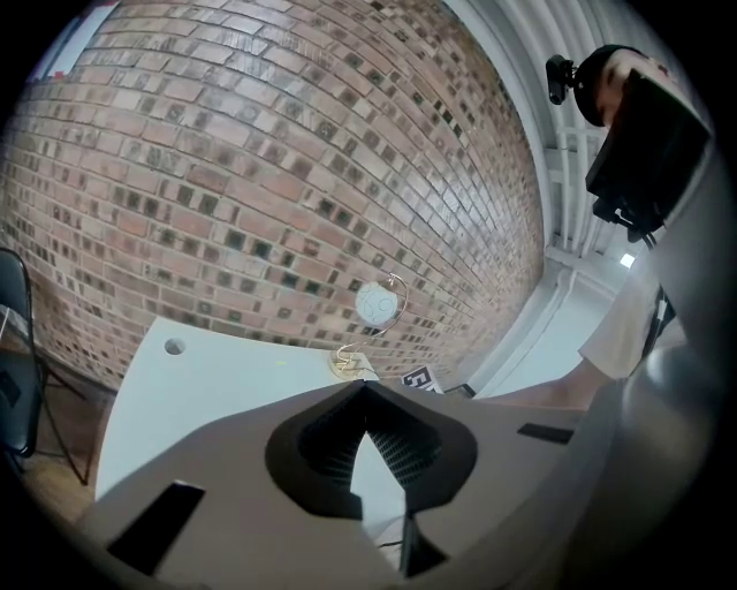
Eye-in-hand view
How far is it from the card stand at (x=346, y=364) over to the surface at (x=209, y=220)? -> approx 64.7 centimetres
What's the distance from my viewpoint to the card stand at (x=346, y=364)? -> Estimated at 64.0 centimetres.
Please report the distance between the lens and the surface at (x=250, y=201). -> 37.2 centimetres, roughly.
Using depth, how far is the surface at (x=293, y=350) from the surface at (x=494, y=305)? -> Looks like 173.5 centimetres.
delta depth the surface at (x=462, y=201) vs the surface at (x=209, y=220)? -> The surface at (x=462, y=201) is 32.2 centimetres farther back.
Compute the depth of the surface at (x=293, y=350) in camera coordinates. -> The surface at (x=293, y=350) sits about 58.3 centimetres away.
